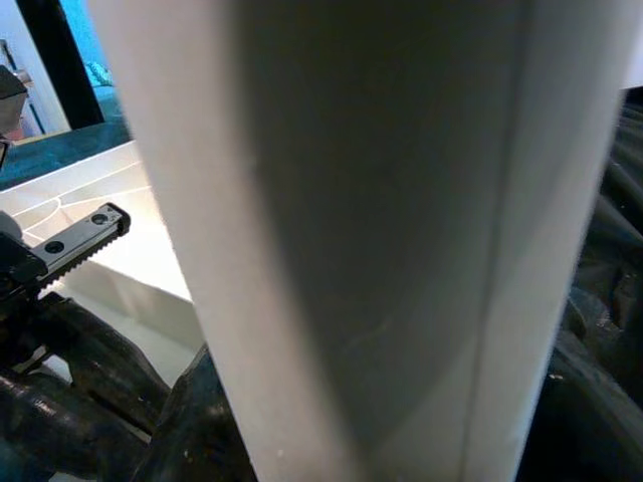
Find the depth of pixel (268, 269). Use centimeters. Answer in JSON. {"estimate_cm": 4.9}
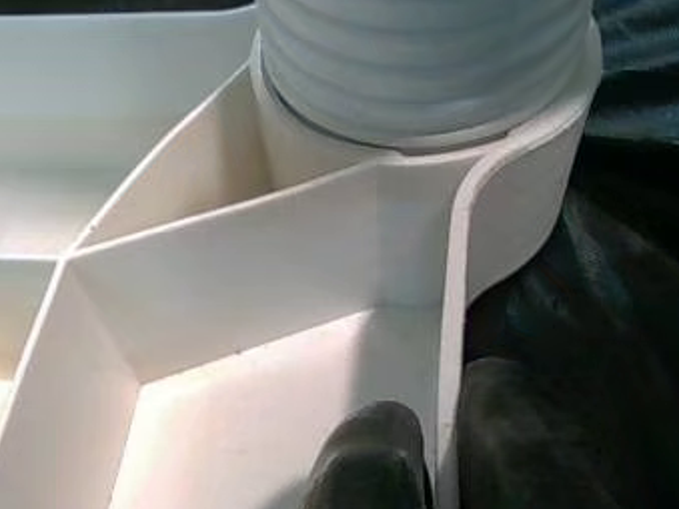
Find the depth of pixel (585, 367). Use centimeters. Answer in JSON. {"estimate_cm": 13.2}
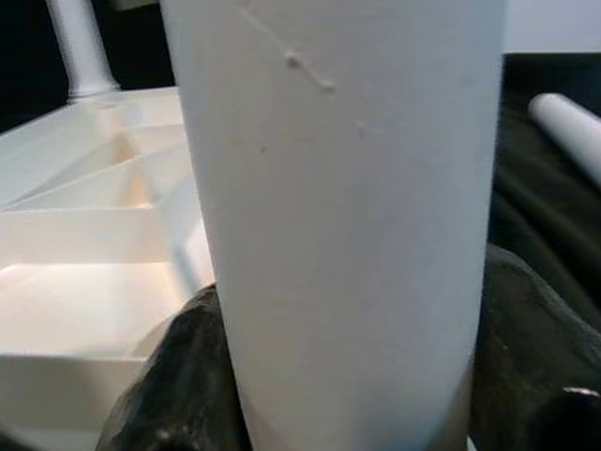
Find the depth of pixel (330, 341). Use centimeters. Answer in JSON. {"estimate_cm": 5.8}
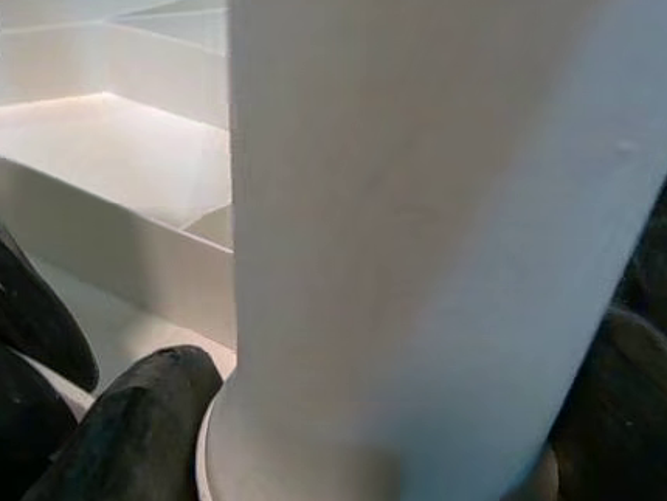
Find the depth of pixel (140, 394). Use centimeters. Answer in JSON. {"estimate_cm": 7.0}
